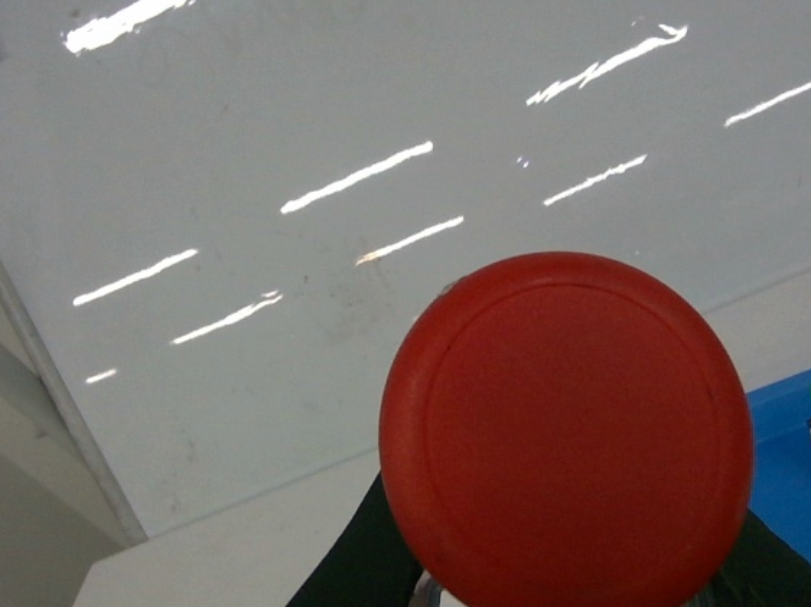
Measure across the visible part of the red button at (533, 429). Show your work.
Physical size ≈ 3.9 cm
Edges: (380, 429), (752, 429)
Size in pixels = 752 - 380 = 372 px
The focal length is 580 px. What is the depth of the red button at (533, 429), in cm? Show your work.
Depth = focal length · physical size / size in pixels = 580 · 3.9 / 372 = 6.1 cm
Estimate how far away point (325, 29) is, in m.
0.558
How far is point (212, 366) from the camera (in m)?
0.606
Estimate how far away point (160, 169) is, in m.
0.580
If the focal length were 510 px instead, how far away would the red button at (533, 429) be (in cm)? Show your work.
Depth = focal length · physical size / size in pixels = 510 · 3.9 / 372 = 5.3 cm
